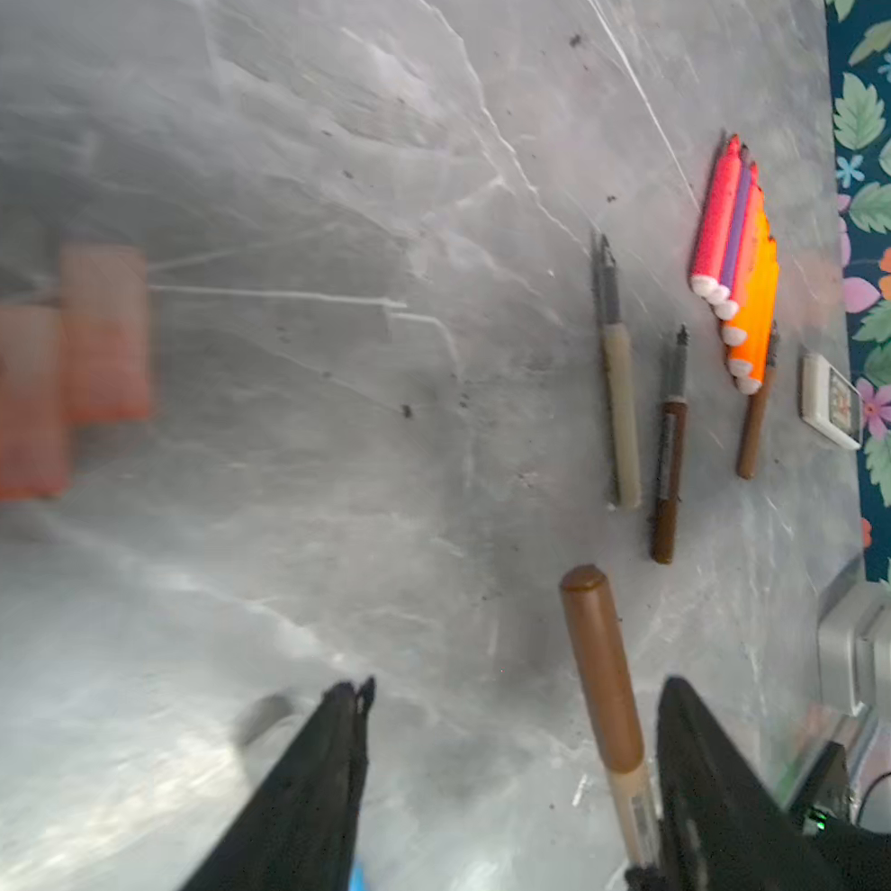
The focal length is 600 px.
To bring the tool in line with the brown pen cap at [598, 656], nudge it right.
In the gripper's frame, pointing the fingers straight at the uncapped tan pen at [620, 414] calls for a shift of 5 cm to the right and 6 cm down.
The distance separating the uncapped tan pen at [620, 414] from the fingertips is 20 cm.
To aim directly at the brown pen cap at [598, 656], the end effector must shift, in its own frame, down.
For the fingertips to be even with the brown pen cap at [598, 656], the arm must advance 5 cm.
